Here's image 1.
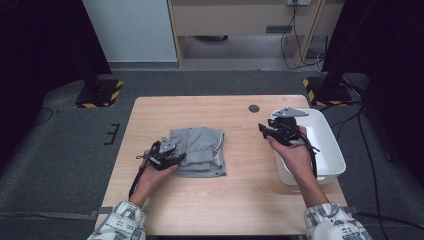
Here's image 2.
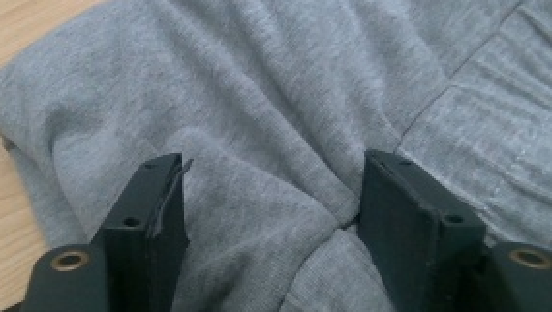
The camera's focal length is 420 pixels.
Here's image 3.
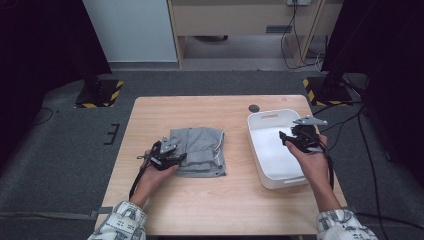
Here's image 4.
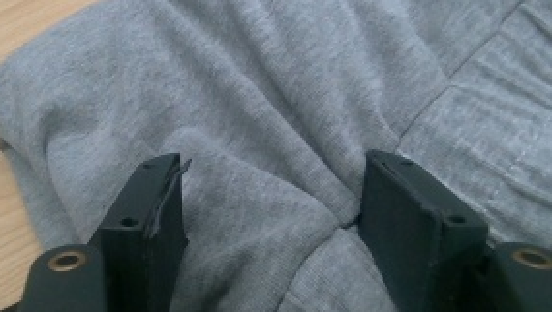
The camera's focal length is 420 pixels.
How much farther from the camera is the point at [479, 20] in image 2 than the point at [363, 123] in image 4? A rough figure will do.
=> 0.03 meters
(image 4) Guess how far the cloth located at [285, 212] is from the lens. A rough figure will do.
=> 0.09 meters
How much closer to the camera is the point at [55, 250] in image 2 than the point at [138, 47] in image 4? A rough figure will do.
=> 0.06 meters
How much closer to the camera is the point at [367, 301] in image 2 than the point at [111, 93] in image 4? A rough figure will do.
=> 0.03 meters
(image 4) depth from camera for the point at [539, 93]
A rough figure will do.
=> 0.13 meters
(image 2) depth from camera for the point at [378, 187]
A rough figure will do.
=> 0.09 meters
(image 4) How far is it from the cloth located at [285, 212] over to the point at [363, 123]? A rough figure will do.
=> 0.03 meters
